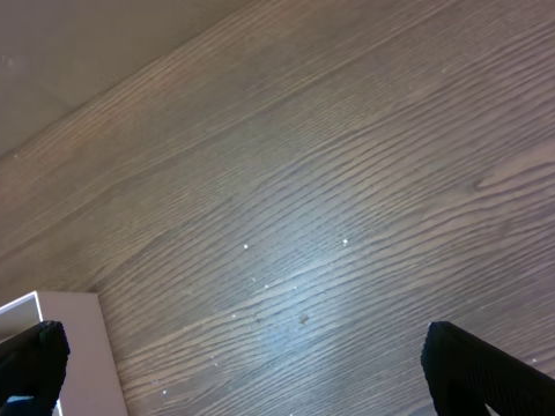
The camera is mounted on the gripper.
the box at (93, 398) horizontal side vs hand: Left
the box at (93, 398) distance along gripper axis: 8 inches
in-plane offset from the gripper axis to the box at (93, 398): Left 6 inches, down 11 inches
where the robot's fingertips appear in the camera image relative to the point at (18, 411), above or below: Above
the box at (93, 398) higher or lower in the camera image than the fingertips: Lower
